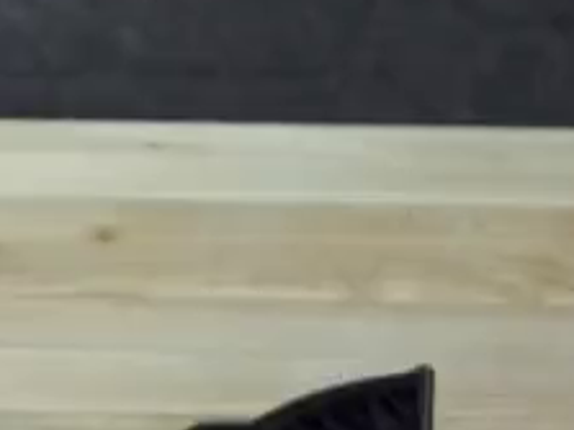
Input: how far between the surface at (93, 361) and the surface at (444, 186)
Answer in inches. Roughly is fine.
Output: 11
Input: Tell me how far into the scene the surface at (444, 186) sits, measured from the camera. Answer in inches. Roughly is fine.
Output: 27
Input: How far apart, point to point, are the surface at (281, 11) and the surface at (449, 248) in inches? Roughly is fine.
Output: 84
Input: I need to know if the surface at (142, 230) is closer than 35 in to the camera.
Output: Yes
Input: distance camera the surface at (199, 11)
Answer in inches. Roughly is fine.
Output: 108
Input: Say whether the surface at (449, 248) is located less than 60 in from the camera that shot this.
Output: Yes
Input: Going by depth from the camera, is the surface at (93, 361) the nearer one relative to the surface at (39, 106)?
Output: Yes
